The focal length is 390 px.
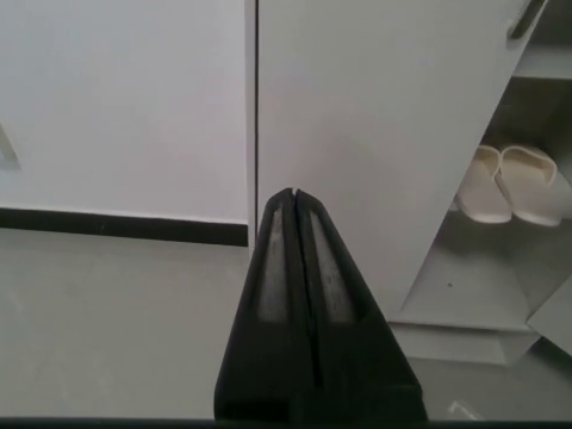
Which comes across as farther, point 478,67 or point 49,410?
point 49,410

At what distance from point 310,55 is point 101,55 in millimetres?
412

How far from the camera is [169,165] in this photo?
2.375ft

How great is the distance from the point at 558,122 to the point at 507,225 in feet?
0.65

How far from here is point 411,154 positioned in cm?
40.5

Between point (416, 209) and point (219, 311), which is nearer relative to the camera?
point (416, 209)

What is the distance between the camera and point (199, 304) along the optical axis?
75.6 centimetres

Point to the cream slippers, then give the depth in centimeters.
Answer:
[510, 184], 55.1 centimeters

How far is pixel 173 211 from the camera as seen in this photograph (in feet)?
2.64

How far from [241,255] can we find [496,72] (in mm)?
599

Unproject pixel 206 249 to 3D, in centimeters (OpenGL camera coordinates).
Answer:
(-17.7, -7.7, -84.4)

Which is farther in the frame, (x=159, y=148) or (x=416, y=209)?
(x=159, y=148)

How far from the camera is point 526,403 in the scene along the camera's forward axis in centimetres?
68.0

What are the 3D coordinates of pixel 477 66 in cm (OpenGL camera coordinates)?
(16.2, 12.7, -34.3)

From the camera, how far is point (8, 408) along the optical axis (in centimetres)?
59.6

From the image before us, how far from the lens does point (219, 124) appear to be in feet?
2.17

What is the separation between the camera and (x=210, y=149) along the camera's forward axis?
699mm

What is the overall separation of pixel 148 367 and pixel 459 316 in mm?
532
